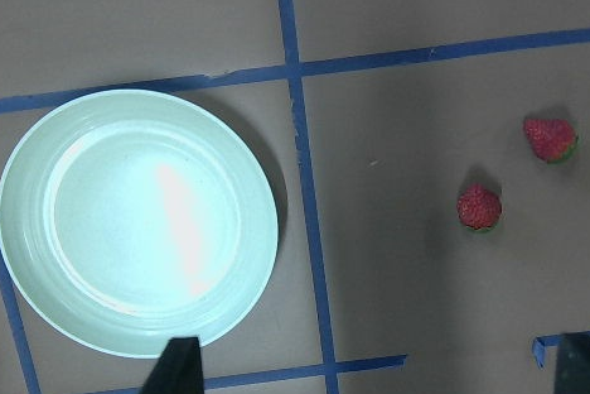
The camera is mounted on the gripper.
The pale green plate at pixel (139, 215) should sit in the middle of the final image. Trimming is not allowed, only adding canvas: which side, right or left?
Left

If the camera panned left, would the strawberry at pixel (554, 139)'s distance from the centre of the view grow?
Yes

